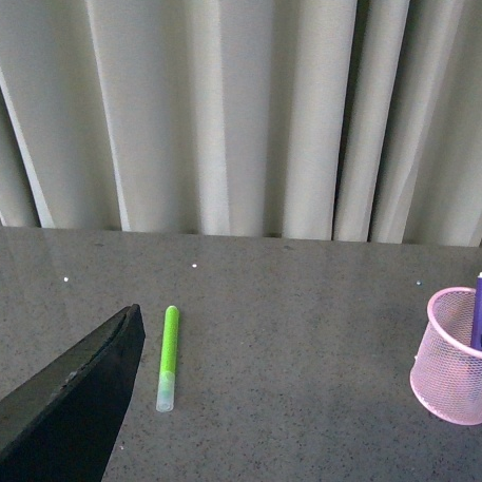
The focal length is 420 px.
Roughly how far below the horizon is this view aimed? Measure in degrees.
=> 32
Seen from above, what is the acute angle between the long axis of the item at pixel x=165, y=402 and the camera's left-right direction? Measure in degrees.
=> 86
